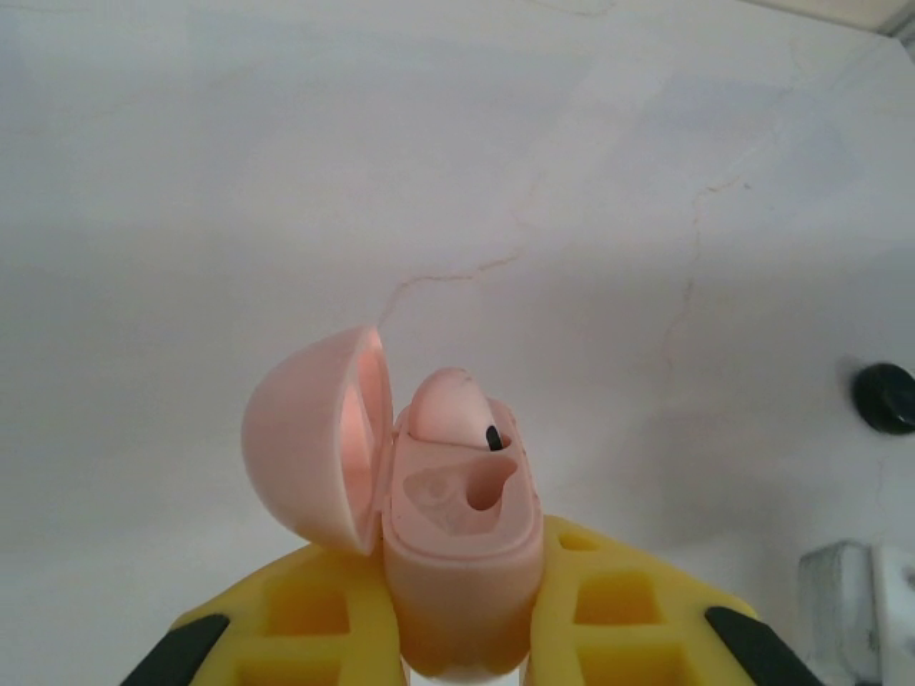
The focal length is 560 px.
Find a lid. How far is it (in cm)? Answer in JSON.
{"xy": [319, 418], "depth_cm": 6.6}
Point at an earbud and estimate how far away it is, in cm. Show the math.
Location: (449, 408)
Endpoints: (412, 401), (490, 411)
Size in the image = sqrt((490 - 412)^2 + (411 - 401)^2) = 79 px
Physical size: about 1.2 cm
Distance = focal length * physical size / size in the image = 560 * 1.2 / 79 = 8.5 cm
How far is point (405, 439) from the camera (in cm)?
8.6
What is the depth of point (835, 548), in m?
0.185
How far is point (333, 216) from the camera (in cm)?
27.4
